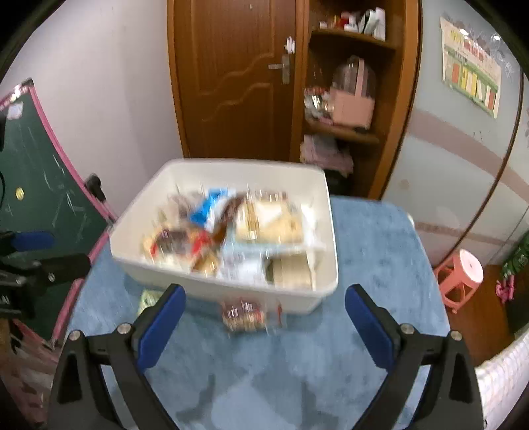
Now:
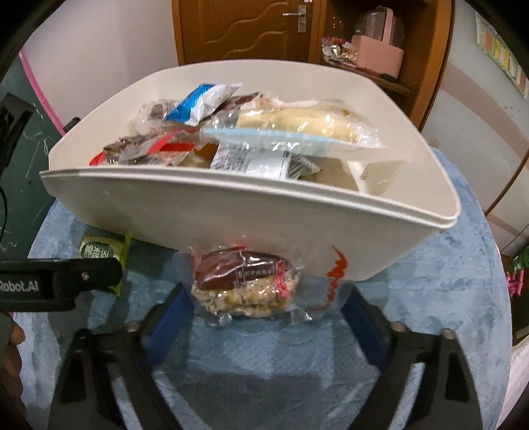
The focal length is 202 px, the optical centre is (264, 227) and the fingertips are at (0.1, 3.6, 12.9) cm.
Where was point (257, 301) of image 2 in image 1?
[249, 324]
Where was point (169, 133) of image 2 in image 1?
[197, 237]
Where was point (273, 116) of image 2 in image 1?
[255, 231]
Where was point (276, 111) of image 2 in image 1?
[257, 225]
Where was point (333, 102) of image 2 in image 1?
[290, 213]
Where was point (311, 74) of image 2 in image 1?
[285, 172]
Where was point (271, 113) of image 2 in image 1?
[254, 226]
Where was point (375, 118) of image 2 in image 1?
[321, 211]
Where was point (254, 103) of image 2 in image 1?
[244, 214]
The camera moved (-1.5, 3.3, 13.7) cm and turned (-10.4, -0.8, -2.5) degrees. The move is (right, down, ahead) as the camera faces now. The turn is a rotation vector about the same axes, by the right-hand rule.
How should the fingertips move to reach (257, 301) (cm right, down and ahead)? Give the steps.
In image 1: (249, 324)
Lens distortion: too large to triangulate
Estimated depth ≈ 8.6 cm
Right of the camera = (x − centre x) × depth / focal length = (257 − 264) × 8.6 / 202 = -0.3 cm
Down from the camera = (y − centre y) × depth / focal length = (301 − 227) × 8.6 / 202 = 3.2 cm
Offset = (right, down, depth) − fingertips = (-0.3, 3.2, 8.6) − (0.1, 3.6, 12.9) = (-0.4, -0.4, -4.3) cm
Between the fingers? maybe
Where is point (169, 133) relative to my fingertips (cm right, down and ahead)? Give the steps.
In image 1: (197, 237)
Lens distortion: too large to triangulate
Estimated depth ≈ 13.1 cm
Right of the camera ≈ -7.4 cm
Down from the camera ≈ -7.3 cm
Offset = (right, down, depth) − fingertips = (-7.4, -7.3, 13.1) − (0.1, 3.6, 12.9) = (-7.5, -10.9, 0.2) cm
Between the fingers? no
